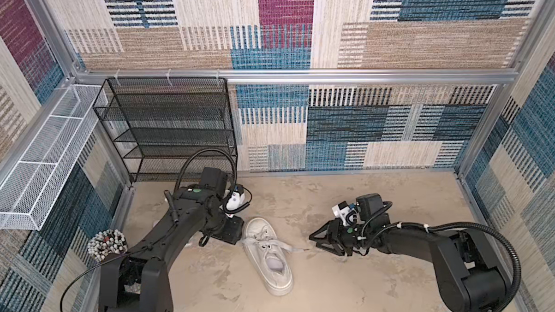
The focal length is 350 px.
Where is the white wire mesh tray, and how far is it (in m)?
(38, 178), 0.750 m
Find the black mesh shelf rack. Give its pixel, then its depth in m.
(164, 130), 1.119 m
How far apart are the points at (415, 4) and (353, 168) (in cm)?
55.3
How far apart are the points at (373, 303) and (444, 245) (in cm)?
39.7
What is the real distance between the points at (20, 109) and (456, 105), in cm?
115.1
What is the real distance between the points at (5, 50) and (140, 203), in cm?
55.0
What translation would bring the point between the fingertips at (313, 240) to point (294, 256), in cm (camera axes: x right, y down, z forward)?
-5.0, 4.8, 3.9
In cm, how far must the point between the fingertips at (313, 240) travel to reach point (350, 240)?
12.6
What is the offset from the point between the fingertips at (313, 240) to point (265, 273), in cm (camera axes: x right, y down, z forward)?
-13.1, 8.3, -5.6
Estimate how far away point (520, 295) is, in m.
0.983
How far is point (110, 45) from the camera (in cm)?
89.9
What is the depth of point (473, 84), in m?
1.018
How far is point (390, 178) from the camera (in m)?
1.216
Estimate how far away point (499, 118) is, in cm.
105.5
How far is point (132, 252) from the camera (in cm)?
53.1
